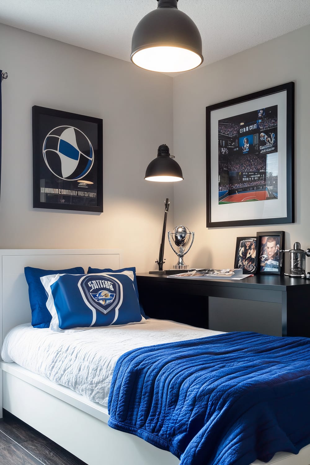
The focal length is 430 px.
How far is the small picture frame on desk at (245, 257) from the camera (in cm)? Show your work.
Opposite edges: (247, 237), (245, 273)
True size ≈ 27.0 cm
Size in the image = √((247 − 245)² + (273 − 237)²) = 36 px
Distance from the camera = focal length × true size / size in the image = 430 × 27.0 / 36 = 322.5 cm
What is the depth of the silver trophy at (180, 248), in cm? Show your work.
Opposite edges: (181, 225), (181, 269)
True size ≈ 35.1 cm
Size in the image = 269 − 225 = 44 px
Distance from the camera = focal length × true size / size in the image = 430 × 35.1 / 44 = 343.0 cm
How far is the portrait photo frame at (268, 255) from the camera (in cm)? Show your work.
Opposite edges: (270, 231), (271, 274)
True size ≈ 30.1 cm
Size in the image = √((271 − 270)² + (274 − 231)²) = 43 px
Distance from the camera = focal length × true size / size in the image = 430 × 30.1 / 43 = 301.0 cm
